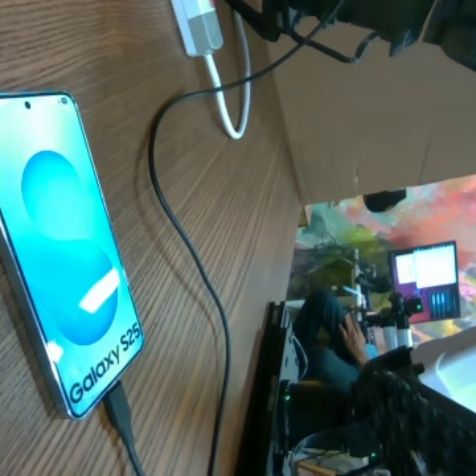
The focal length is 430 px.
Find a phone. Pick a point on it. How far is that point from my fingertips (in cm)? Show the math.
Where the fingertips would meet: at (177, 391), depth ≈ 9.5 cm
Phone: at (20, 130), depth ≈ 18.1 cm
Forward = object depth - fingertip depth = 18.1 - 9.5 = 8.6 cm
Right of the fingertips ≈ -6.7 cm
Down from the fingertips ≈ -8.0 cm
Straight-line distance = √(forward² + right² + down²) = √(8.6² + (-6.7)² + (-8.0)²) = 13.5 cm
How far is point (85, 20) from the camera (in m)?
0.249
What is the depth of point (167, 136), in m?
0.331
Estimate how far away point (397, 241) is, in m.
2.360
